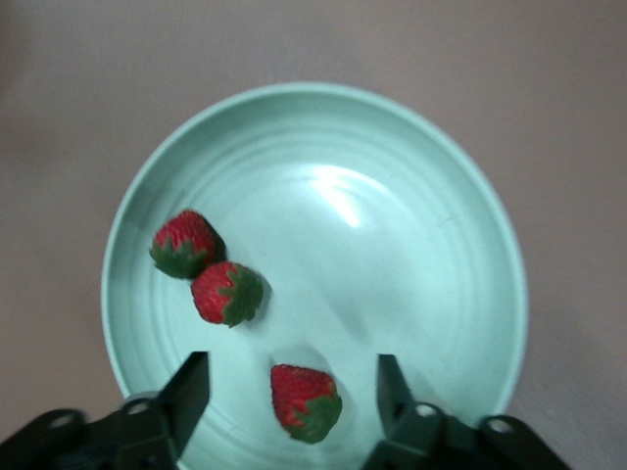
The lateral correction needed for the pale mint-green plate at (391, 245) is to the right.
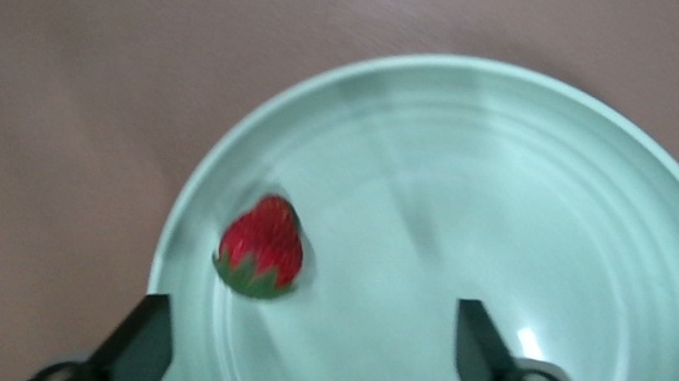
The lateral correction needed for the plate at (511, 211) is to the right.
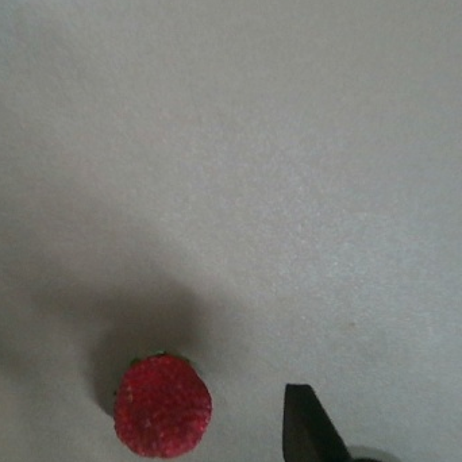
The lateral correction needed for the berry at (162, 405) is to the right.
